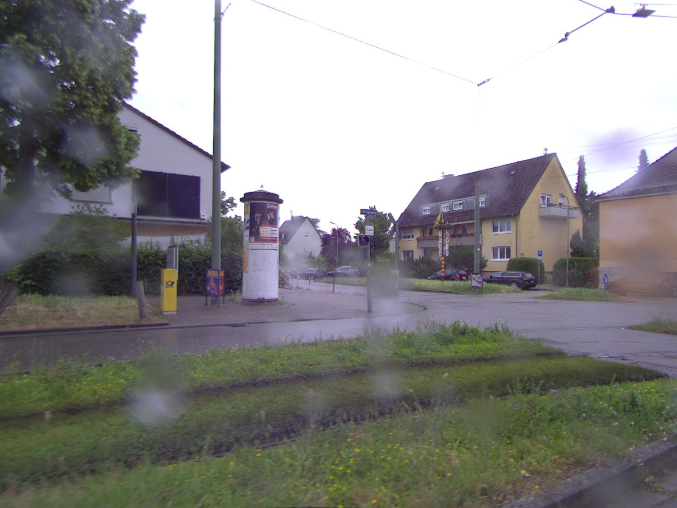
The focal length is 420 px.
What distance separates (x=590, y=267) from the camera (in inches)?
1304

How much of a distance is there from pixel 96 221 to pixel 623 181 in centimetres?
3571

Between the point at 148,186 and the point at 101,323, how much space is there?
45.5ft

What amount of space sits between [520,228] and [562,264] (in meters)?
9.33

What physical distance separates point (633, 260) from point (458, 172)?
27.7 m

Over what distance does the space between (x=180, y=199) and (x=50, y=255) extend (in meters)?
8.23

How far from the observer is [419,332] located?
759 centimetres

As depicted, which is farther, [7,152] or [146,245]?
[146,245]

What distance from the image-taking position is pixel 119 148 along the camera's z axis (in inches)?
489

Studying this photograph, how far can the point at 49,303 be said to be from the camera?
39.8ft

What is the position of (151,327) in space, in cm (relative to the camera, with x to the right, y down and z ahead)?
(-468, 177, 1019)

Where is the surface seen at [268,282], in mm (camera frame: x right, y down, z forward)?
(-2638, 1028, 15523)

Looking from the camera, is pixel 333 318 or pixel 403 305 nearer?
pixel 333 318

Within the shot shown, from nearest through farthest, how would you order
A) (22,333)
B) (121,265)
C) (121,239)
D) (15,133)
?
1. (22,333)
2. (15,133)
3. (121,265)
4. (121,239)

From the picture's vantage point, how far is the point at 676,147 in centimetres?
3169

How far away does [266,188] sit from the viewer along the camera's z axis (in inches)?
611

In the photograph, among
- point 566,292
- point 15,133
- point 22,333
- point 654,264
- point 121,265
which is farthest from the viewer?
point 654,264

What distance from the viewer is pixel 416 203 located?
58064 mm

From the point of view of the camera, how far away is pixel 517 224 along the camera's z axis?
4318 centimetres

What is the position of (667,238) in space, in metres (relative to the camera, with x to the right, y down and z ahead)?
(22.70, -0.99, 30.03)

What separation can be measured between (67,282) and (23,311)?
6023mm

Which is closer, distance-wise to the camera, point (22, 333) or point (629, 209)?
point (22, 333)

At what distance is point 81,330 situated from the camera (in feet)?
30.6
